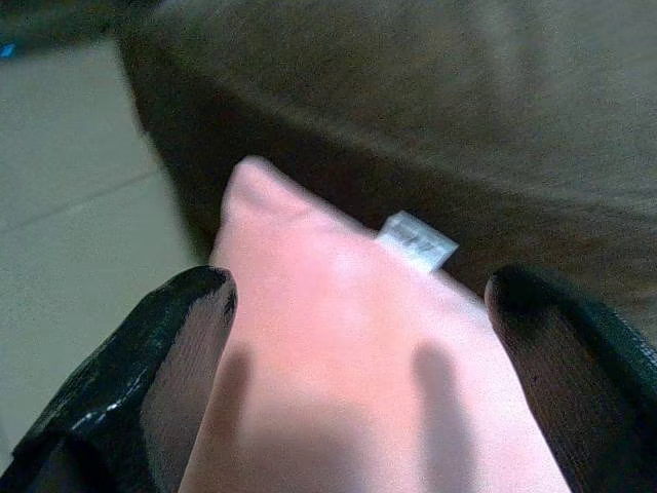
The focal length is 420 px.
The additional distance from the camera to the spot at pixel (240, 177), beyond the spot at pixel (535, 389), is 14.3 centimeters.
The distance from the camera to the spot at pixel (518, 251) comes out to 18.5 centimeters.
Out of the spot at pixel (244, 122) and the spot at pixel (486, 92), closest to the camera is the spot at pixel (486, 92).
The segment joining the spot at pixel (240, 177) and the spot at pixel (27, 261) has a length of 48.0 centimeters.
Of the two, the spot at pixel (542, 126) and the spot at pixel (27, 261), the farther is the spot at pixel (27, 261).
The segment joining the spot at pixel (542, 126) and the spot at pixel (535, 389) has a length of 10.9 centimeters.
